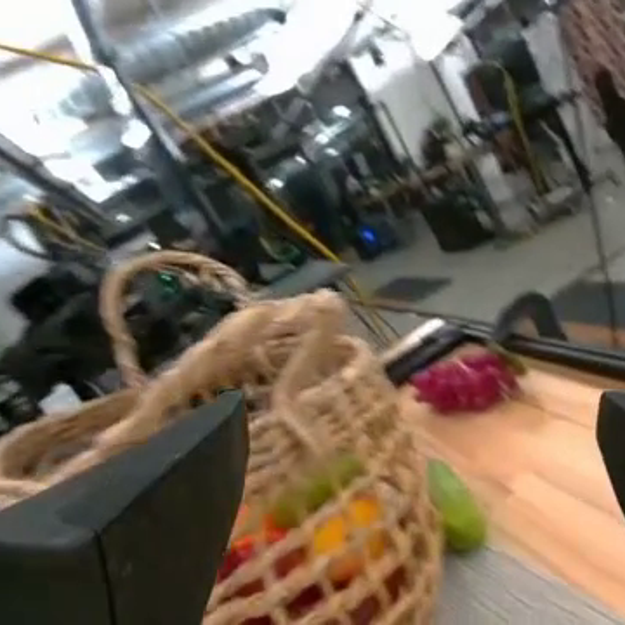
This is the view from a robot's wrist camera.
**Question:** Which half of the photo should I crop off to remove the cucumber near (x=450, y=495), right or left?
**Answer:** Right.

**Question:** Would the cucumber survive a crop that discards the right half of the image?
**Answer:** No.

